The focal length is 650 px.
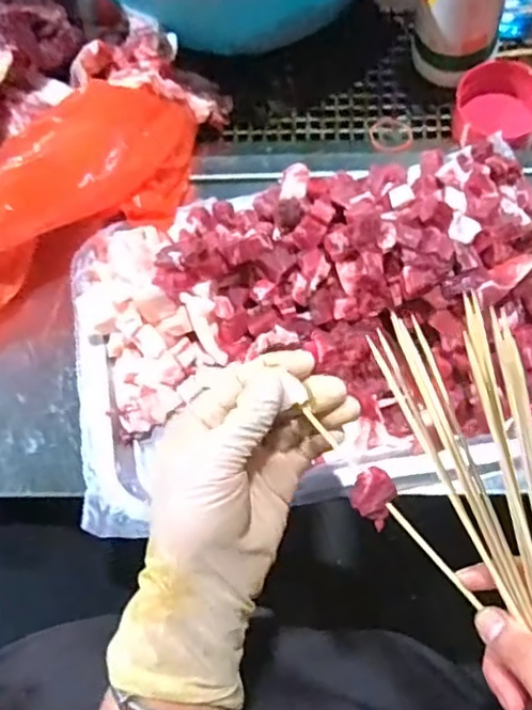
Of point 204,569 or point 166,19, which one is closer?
point 204,569

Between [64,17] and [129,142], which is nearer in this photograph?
[129,142]

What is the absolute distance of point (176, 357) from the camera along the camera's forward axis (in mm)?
426

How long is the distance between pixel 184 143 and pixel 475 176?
0.687 feet

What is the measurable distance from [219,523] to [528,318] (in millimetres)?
233

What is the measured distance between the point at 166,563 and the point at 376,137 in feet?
1.190

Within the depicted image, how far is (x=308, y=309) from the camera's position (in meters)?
0.409

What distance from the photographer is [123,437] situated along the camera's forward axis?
0.417 m

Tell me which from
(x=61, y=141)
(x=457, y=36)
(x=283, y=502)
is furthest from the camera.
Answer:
(x=457, y=36)

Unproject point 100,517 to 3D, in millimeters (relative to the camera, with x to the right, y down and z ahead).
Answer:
(-95, 97, 387)

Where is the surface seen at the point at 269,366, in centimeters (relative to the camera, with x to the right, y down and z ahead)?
(0.3, 0.7, 31.8)

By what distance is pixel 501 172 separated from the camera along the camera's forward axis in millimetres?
436

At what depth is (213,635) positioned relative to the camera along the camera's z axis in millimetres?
295

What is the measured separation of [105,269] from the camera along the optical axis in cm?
43.8

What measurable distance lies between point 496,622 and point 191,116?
1.311 feet

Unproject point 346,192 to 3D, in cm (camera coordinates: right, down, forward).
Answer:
(5.1, -9.7, 41.4)

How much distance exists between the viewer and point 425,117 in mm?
513

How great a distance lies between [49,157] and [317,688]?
1.317 ft

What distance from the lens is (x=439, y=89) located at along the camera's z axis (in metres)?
0.517

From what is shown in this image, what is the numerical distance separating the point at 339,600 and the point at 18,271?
349 millimetres

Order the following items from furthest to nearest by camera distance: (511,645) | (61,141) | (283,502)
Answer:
(61,141) → (283,502) → (511,645)

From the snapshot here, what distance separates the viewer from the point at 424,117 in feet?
1.687

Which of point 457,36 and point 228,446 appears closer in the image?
point 228,446
